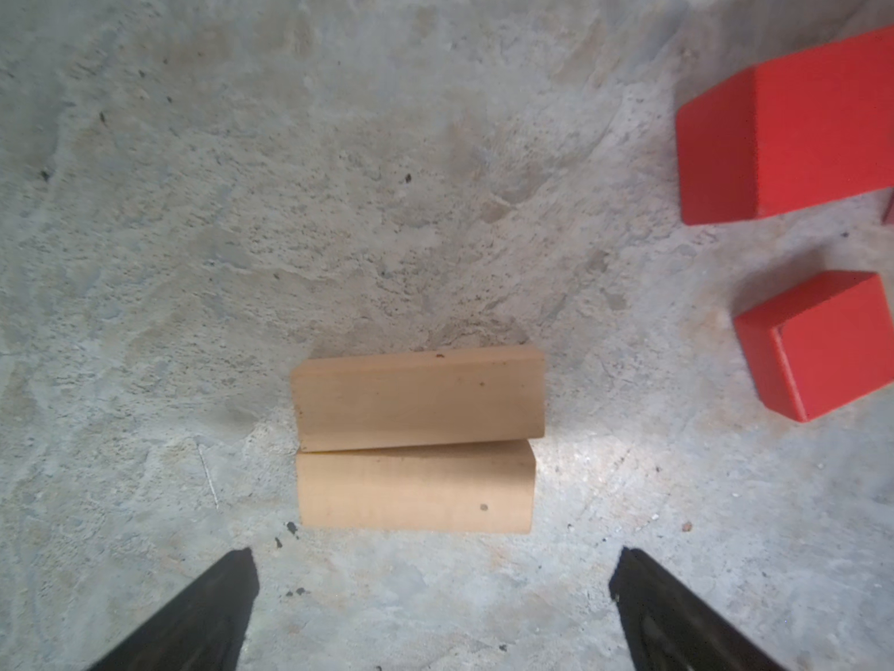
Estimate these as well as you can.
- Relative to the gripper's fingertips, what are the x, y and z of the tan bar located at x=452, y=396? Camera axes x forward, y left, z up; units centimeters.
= (1.8, -0.4, 3.7)
